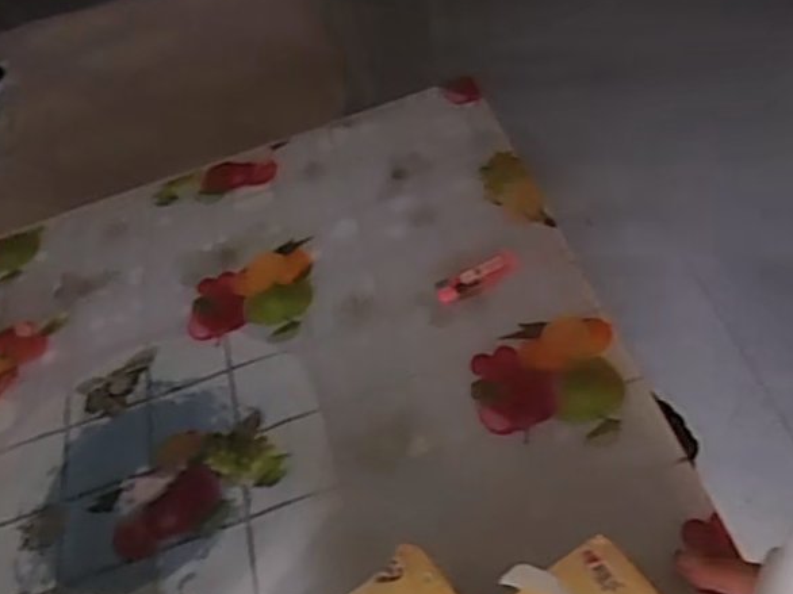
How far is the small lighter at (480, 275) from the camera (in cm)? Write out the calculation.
Edge pixels: (437, 298), (516, 261)
True size ≈ 7.7 cm
Size in the image = sqrt((516 - 437)^2 + (298 - 261)^2) = 87 px
Focal length ≈ 820 px
Distance from the camera = focal length * true size / size in the image = 820 * 7.7 / 87 = 72.6 cm
